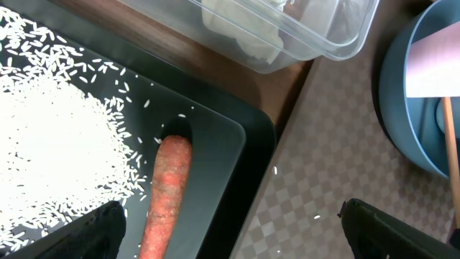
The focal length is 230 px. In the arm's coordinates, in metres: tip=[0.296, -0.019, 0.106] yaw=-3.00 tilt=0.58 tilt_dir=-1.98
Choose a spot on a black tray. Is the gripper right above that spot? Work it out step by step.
Black tray: at (231, 129)
Where the gripper would land: (191, 176)
Offset right in the picture ≈ 0.038 m
Offset up in the picture ≈ 0.037 m
Picture right, in the arm's axes = (cos(yaw), sin(yaw)) = (cos(-3.00), sin(-3.00)) = (-0.990, -0.141)
Picture up, in the arm's axes = (-sin(yaw), cos(yaw)) = (0.141, -0.990)
Move = offset right * picture right + offset up * picture up = 0.038 * (-0.990, -0.141) + 0.037 * (0.141, -0.990) = (-0.032, -0.042) m
New position = tip + move = (0.296, -0.019) + (-0.032, -0.042) = (0.264, -0.061) m
Distance to move = sqrt((-0.032)^2 + (-0.042)^2) = 0.053 m
Lined up (within 0.02 m)? 0.053 >= 0.02, so no
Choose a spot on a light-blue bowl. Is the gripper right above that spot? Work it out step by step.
Light-blue bowl: at (443, 13)
Where the gripper would land: (191, 176)
Offset right in the picture ≈ 0.280 m
Offset up in the picture ≈ 0.174 m
Picture right, in the arm's axes = (cos(yaw), sin(yaw)) = (cos(-3.00), sin(-3.00)) = (-0.990, -0.141)
Picture up, in the arm's axes = (-sin(yaw), cos(yaw)) = (0.141, -0.990)
Move = offset right * picture right + offset up * picture up = 0.280 * (-0.990, -0.141) + 0.174 * (0.141, -0.990) = (-0.253, -0.212) m
New position = tip + move = (0.296, -0.019) + (-0.253, -0.212) = (0.043, -0.231) m
Distance to move = sqrt((-0.253)^2 + (-0.212)^2) = 0.330 m
Lined up (within 0.02 m)? 0.330 >= 0.02, so no
